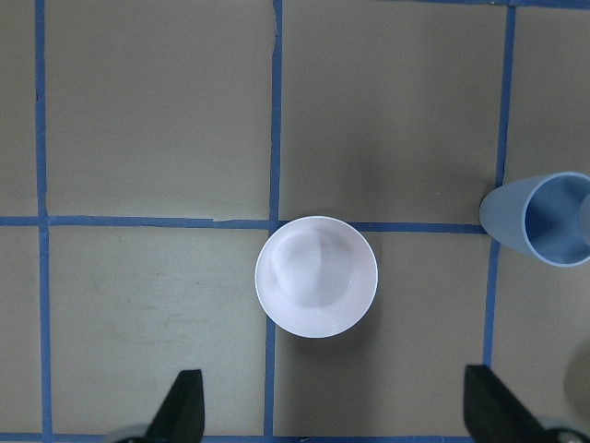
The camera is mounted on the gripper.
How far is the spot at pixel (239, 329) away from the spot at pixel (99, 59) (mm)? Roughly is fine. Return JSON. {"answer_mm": 318}
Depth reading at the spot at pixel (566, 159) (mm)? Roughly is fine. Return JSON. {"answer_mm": 459}
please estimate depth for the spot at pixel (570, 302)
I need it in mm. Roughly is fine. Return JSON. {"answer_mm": 472}
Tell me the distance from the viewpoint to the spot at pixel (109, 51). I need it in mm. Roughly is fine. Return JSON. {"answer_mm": 436}
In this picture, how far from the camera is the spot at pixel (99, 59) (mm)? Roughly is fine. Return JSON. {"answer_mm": 437}
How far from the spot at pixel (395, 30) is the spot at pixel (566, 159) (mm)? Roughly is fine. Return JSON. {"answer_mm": 231}
